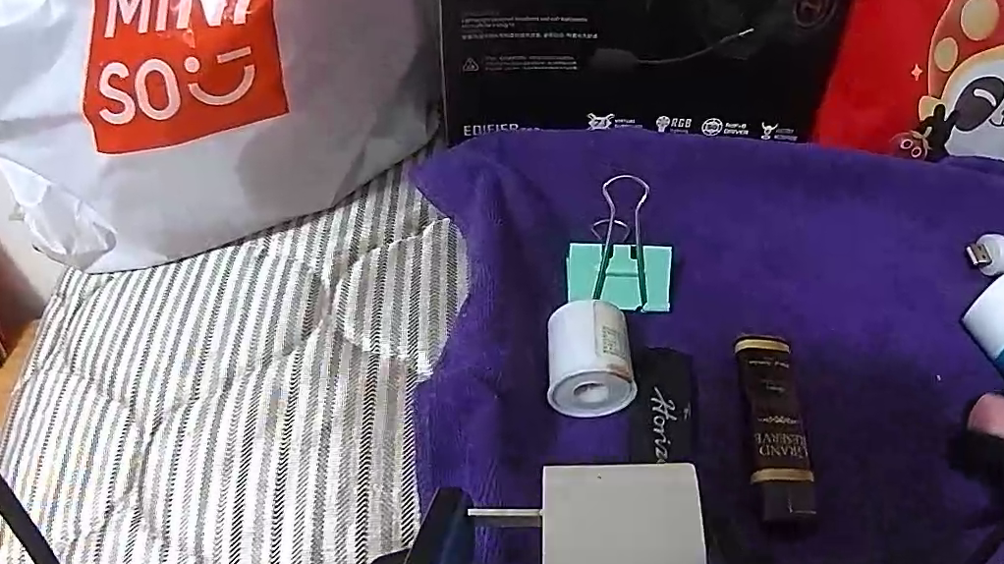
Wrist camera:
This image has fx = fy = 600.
Q1. Rotating the image by a half turn, which half holds the white Miniso bag at (190,11), left or right?
A1. Right.

Q2. If only the right half of the picture were kept, would the part of the purple towel at (828,251) be cropped out?
A2. No.

Q3. To protect a centred gripper from the purple towel at (828,251), on which side should a bumper pad go, left or right?
A3. Right.

